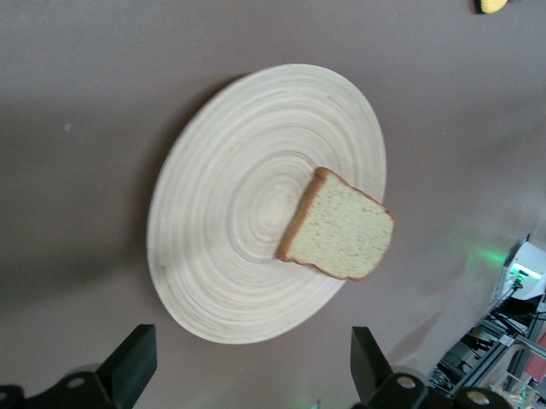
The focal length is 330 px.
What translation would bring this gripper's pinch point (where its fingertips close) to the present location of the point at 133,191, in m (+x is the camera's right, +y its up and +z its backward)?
(-0.110, 0.077, -0.115)

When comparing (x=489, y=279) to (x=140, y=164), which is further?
(x=489, y=279)

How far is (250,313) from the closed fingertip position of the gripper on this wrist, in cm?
22.2

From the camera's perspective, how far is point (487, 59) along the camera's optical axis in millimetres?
558

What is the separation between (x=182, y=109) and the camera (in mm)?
281

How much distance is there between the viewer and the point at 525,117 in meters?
0.754

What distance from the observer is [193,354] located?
0.383 metres

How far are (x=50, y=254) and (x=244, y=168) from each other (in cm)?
17.6

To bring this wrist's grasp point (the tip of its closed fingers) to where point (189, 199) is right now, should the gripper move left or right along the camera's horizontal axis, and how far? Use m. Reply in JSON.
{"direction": "left", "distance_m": 0.063}

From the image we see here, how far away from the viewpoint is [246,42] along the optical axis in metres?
0.294

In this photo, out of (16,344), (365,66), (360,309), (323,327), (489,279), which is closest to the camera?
(16,344)

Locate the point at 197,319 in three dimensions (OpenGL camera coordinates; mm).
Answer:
(-76, -109, -323)

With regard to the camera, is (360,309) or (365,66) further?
(360,309)

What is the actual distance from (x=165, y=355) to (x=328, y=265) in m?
0.211

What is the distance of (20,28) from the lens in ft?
0.662

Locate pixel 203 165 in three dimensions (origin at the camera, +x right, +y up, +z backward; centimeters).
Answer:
(-6.1, 3.6, -28.1)

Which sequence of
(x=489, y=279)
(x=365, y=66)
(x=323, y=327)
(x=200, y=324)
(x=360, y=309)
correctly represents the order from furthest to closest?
1. (x=489, y=279)
2. (x=360, y=309)
3. (x=323, y=327)
4. (x=365, y=66)
5. (x=200, y=324)

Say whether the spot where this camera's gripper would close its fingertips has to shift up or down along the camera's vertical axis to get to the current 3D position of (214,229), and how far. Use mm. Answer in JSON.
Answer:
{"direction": "up", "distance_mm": 41}

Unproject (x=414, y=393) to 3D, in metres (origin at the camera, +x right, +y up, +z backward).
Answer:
(0.042, -0.056, -0.099)

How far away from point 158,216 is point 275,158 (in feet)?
0.448

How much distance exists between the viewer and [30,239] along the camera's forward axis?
24.3cm

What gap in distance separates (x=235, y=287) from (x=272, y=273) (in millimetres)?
53

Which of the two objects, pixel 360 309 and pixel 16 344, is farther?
pixel 360 309

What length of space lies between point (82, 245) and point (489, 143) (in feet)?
2.452

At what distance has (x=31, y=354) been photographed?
0.888 feet

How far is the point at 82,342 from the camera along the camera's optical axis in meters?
0.294
